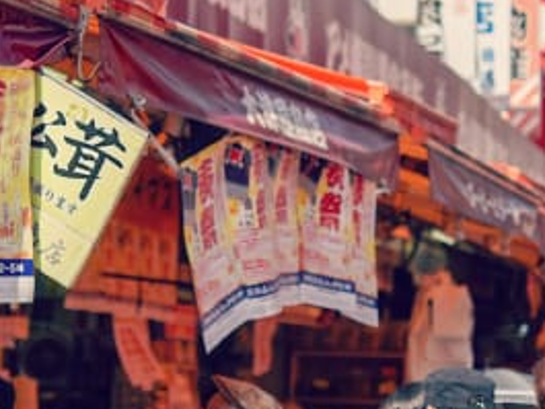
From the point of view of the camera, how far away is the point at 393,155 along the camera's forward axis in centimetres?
814

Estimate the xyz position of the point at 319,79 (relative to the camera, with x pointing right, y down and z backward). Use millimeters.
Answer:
(240, -636, -8899)

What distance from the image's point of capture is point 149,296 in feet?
32.7

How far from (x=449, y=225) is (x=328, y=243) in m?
4.41

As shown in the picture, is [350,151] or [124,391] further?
[124,391]

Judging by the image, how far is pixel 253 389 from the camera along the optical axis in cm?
680

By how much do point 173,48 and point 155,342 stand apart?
5.39 meters

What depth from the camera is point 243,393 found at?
22.1 feet

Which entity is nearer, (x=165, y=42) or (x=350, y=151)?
(x=165, y=42)

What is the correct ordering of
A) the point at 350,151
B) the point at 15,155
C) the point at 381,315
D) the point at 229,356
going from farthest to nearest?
the point at 381,315, the point at 229,356, the point at 350,151, the point at 15,155

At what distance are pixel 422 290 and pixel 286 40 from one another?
227cm

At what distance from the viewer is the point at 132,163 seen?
5347mm

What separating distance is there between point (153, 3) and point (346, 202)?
4.31 ft

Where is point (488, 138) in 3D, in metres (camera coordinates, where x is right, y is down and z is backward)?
(2.42, -0.74, -19.69)

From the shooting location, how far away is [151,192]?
395 inches

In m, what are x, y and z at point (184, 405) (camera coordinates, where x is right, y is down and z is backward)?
(-0.56, 1.27, -11.08)

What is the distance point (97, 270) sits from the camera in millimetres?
9234

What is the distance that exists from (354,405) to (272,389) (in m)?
0.83

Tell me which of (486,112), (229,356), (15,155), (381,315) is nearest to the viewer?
(15,155)

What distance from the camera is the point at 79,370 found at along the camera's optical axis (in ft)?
35.2

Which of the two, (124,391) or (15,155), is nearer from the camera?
(15,155)

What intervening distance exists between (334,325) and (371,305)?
6.67 metres

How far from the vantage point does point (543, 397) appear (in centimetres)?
352
